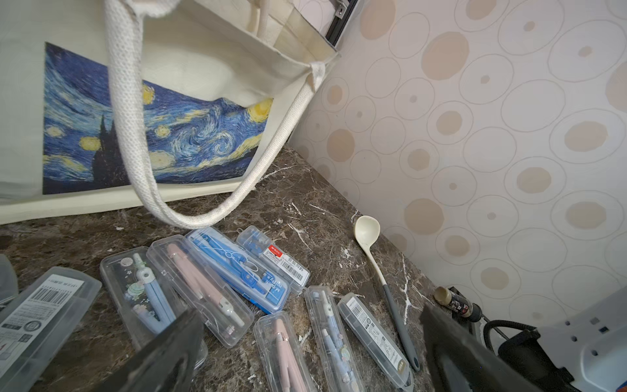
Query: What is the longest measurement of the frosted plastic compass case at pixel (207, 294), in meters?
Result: around 0.139 m
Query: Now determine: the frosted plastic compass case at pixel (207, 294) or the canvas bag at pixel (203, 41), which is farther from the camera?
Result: The frosted plastic compass case, by depth.
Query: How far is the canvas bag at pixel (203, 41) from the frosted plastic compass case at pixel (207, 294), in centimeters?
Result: 23.5 cm
